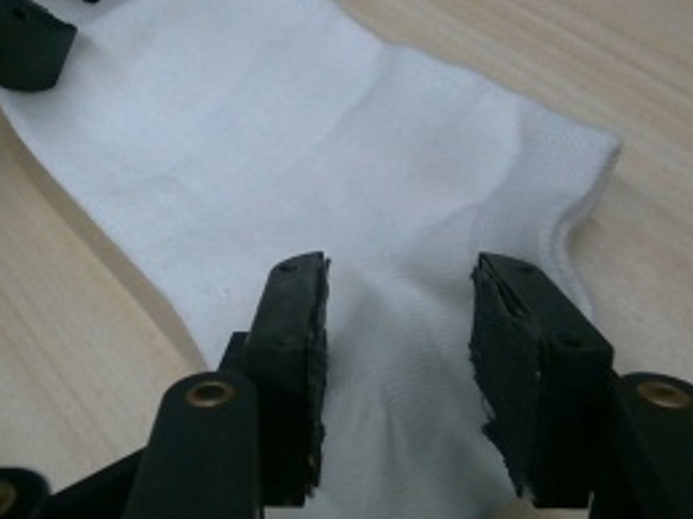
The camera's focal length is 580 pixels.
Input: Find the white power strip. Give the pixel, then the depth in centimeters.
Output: I'd need a view that shows the white power strip, and this one doesn't.
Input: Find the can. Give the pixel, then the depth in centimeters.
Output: There isn't a can in this view.
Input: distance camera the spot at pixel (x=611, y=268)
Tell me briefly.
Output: Close to 11.9 centimeters.
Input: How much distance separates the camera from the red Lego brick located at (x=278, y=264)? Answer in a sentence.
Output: I don't see the red Lego brick anywhere in the frame.
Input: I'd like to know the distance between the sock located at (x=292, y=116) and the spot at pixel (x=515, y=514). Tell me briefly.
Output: About 9.4 centimeters apart.
